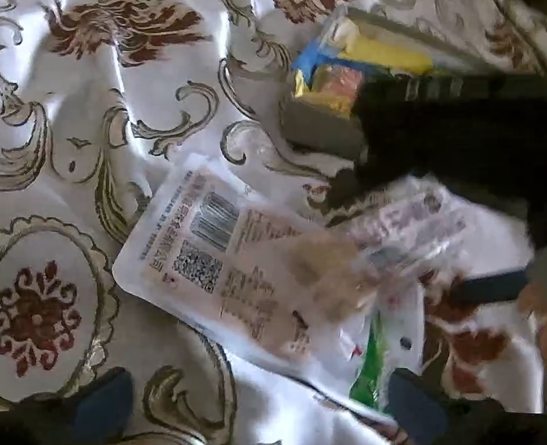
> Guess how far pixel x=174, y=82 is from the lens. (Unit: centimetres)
27.8 centimetres
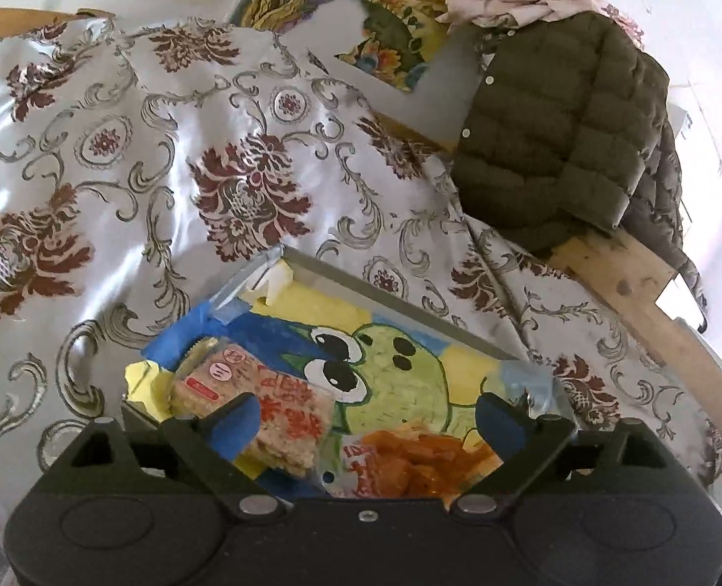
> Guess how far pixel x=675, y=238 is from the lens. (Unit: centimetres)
63.0 centimetres
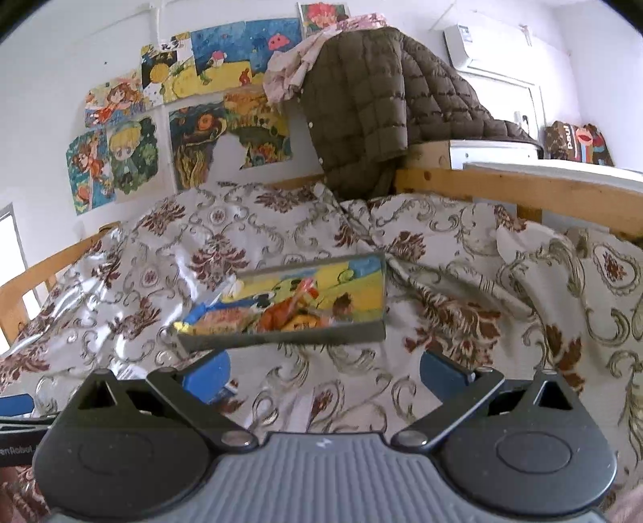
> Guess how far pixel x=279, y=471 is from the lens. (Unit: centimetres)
4.6 centimetres
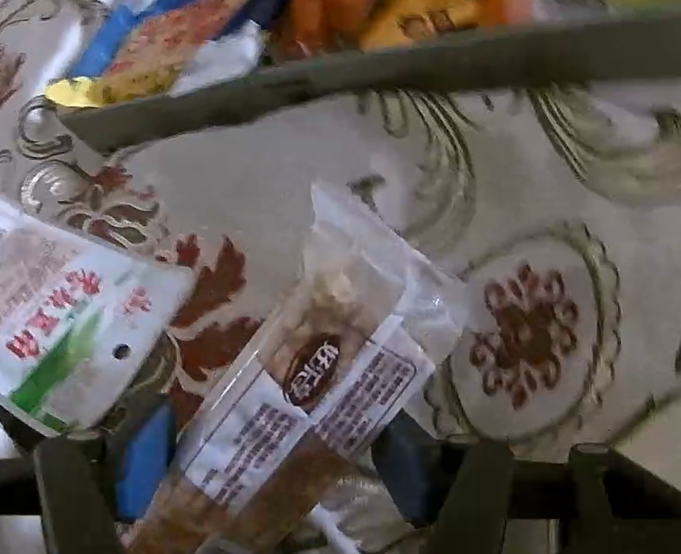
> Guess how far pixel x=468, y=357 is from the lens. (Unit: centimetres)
17.8 centimetres
